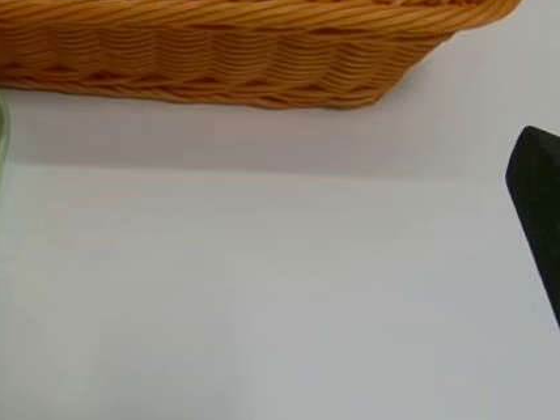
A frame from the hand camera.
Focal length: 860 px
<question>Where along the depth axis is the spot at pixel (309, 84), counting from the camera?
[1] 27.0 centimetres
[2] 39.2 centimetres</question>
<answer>2</answer>
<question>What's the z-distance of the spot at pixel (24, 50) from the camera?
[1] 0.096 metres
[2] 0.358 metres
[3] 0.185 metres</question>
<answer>2</answer>
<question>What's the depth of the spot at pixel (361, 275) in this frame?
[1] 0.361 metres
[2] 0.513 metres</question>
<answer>1</answer>
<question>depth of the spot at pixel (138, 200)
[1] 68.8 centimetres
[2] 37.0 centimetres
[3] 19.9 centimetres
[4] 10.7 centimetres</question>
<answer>2</answer>
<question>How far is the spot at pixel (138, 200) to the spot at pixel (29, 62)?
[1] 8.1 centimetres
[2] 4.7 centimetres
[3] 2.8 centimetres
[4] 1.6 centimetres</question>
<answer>1</answer>
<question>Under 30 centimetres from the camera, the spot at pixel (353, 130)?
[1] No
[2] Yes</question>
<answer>1</answer>
